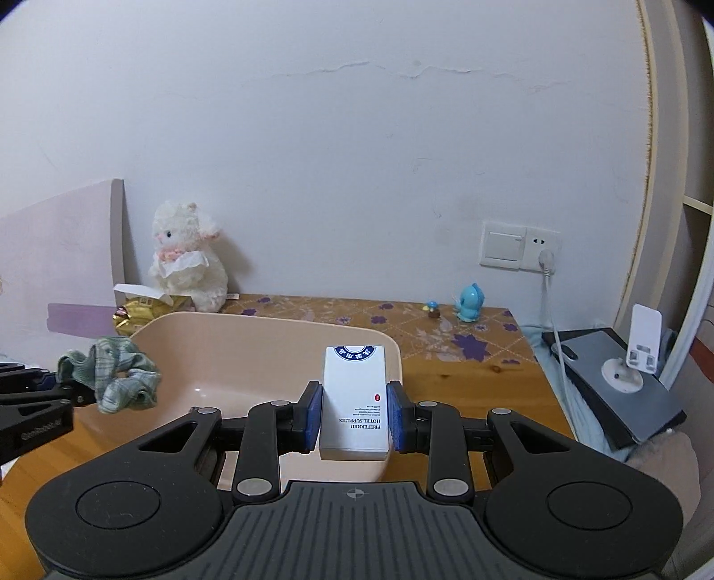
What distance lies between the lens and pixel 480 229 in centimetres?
60.1

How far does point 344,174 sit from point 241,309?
333mm

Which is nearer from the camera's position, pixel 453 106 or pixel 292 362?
pixel 292 362

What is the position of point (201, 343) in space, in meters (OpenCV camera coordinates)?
(-0.192, 0.040, 0.392)

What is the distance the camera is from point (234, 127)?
1.799 feet

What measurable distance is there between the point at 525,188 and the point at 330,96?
40.5 centimetres

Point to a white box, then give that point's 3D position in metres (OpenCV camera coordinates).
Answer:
[354, 401], at (0.000, 0.037, 0.136)

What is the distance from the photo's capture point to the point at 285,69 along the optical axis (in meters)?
0.491

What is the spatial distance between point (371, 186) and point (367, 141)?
0.283 feet

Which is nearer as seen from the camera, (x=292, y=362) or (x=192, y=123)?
(x=292, y=362)

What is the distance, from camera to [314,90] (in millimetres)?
510

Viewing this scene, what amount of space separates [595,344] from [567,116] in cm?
47.4

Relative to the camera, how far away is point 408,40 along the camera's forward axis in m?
0.448

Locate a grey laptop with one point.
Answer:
(638, 408)

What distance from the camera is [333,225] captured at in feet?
2.060

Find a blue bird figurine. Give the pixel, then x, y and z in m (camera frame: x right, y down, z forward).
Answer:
(469, 306), at (0.213, -0.011, 0.591)

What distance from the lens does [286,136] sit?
0.554 meters

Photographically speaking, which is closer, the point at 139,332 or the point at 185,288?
the point at 139,332

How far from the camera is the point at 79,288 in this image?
639mm

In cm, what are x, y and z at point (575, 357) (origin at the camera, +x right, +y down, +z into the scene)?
(43.3, 8.7, 54.3)
